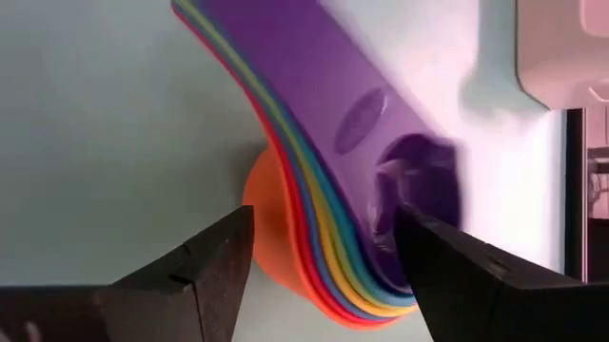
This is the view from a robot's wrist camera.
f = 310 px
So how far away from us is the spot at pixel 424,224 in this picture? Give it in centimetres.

Around 8.8 centimetres.

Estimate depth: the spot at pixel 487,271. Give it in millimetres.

Around 63 millimetres.

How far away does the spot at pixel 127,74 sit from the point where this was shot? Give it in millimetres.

Around 123 millimetres.

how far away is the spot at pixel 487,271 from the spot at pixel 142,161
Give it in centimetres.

Around 12.1 centimetres.

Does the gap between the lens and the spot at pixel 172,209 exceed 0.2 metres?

No.

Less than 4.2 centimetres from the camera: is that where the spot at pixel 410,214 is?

No.

